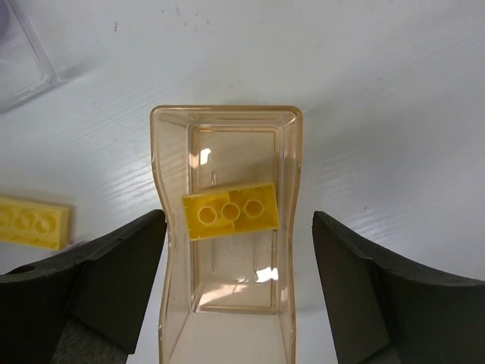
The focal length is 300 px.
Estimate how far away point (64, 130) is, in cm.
22.3
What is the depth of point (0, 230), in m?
0.23
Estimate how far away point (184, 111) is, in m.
0.16
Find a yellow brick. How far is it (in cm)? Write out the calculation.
Position in the image: (34, 224)
Endpoints: (29, 245), (36, 202)
Apparent size = √((36 - 29)² + (245 - 202)²) = 44 px
Physical size ≈ 3.3 cm
Depth = focal length · physical size / apparent size = 300 · 3.3 / 44 = 22.5 cm
